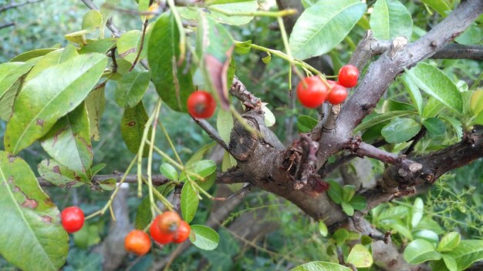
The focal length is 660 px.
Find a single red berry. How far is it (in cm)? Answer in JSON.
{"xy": [312, 92], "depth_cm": 16.5}
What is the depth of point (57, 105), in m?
0.19
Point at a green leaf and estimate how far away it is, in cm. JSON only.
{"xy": [51, 98], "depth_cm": 18.8}
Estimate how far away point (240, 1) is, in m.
0.21
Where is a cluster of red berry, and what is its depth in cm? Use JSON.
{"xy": [137, 237], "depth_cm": 17.4}
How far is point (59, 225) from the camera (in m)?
0.19
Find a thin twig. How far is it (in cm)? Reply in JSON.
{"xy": [140, 45], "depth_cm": 18.7}
